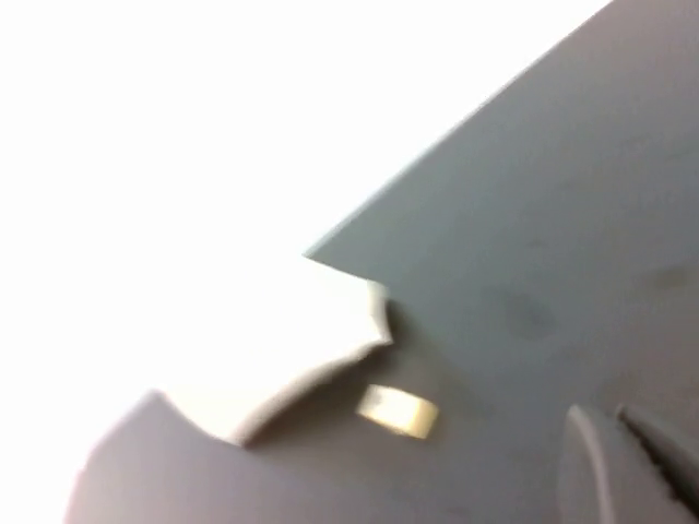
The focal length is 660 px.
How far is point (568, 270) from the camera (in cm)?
37.7
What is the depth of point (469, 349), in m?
0.40
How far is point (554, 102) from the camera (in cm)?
48.1
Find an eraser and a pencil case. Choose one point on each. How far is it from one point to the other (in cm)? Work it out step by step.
Eraser: at (399, 412), depth ≈ 41.7 cm
Pencil case: at (318, 340), depth ≈ 49.8 cm
Offset in the image plane ≈ 6.6 cm
Depth offset = 49.8 − 41.7 = 8.1 cm
Total distance = √(offset in the image plane² + depth offset²) = √(6.6² + 8.1²) = 10.4 cm
